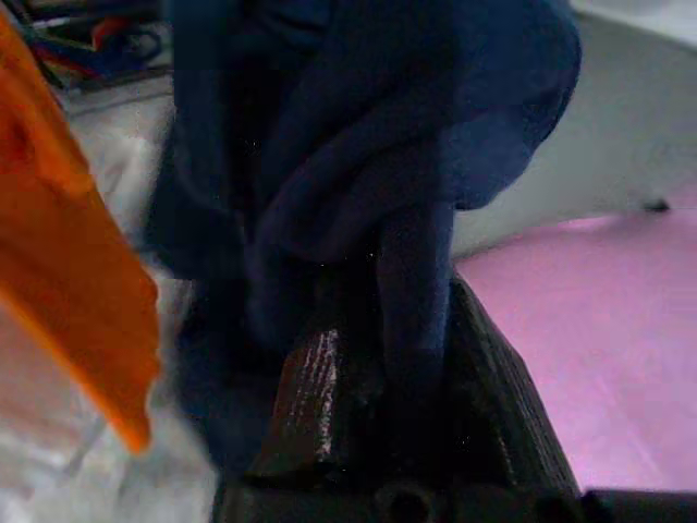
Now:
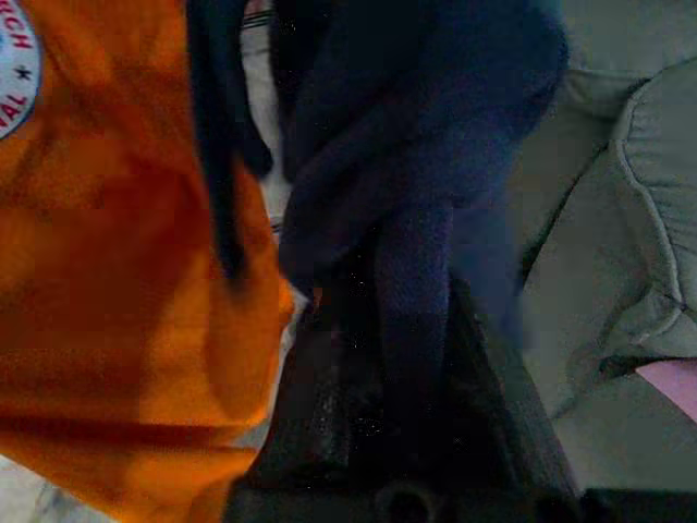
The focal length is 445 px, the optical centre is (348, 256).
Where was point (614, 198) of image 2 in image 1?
hidden
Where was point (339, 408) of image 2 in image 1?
on the gripper
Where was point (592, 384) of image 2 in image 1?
hidden
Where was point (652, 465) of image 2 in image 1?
hidden
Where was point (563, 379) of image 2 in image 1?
hidden
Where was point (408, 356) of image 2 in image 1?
on the gripper
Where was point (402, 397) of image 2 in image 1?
on the gripper
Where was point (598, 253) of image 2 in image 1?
hidden
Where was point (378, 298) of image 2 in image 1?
on the gripper
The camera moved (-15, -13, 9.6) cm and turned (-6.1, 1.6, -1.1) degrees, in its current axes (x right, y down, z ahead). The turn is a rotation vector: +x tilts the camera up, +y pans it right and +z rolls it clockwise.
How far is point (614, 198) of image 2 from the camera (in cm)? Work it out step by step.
In image 1: hidden, so can't triangulate
Depth by eye ≈ 37.0 cm
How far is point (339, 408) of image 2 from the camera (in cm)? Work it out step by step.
In image 1: it moves with the camera, so can't triangulate
Depth by eye ≈ 5.9 cm
